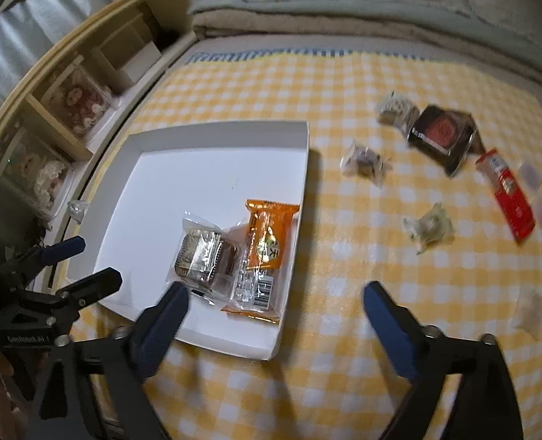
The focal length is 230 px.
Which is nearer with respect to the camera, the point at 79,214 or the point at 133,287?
the point at 133,287

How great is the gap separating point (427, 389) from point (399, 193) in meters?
0.244

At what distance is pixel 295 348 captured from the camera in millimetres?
204

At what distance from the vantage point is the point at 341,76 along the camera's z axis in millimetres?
361

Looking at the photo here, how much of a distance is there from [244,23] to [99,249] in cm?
70.6

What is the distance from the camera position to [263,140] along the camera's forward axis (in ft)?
1.015

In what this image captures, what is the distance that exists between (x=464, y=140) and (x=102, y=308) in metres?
0.553

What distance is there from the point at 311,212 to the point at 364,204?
0.203ft

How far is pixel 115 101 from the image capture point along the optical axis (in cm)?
48.4

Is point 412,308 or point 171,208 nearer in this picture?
point 412,308

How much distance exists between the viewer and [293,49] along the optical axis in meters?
0.439

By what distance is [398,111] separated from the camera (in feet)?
0.868

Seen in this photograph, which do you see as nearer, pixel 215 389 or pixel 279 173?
pixel 215 389

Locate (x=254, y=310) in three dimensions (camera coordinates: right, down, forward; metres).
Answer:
(-0.016, 0.085, 0.208)

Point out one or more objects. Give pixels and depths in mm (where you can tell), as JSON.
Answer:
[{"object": "black square packet", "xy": [443, 132], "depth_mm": 227}, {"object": "orange snack packet", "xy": [268, 246], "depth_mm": 227}, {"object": "shallow white box", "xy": [219, 132], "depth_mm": 314}, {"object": "pale wrapped sweet", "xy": [530, 309]}, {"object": "red stick packet", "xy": [510, 197]}, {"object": "clear-wrapped brown cake", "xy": [203, 255]}]

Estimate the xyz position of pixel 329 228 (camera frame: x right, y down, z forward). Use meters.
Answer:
(0.064, 0.009, 0.252)

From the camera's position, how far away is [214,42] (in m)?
0.575

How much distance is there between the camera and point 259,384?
0.191 meters
